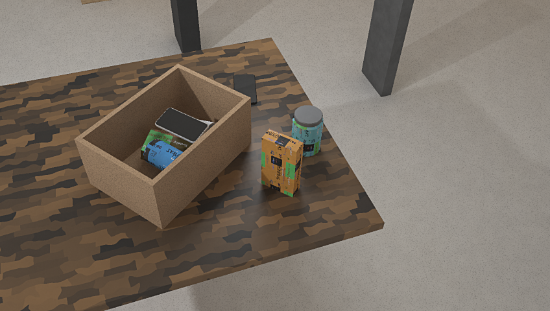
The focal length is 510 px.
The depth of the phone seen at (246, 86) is 5.5 feet.
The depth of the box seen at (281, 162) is 4.2 feet.
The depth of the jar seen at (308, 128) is 4.6 feet.
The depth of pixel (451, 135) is 8.6 feet.
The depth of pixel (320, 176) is 4.7 feet.
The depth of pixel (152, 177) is 4.6 feet.
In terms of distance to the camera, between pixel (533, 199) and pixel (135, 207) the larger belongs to pixel (533, 199).
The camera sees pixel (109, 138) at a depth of 4.4 feet.
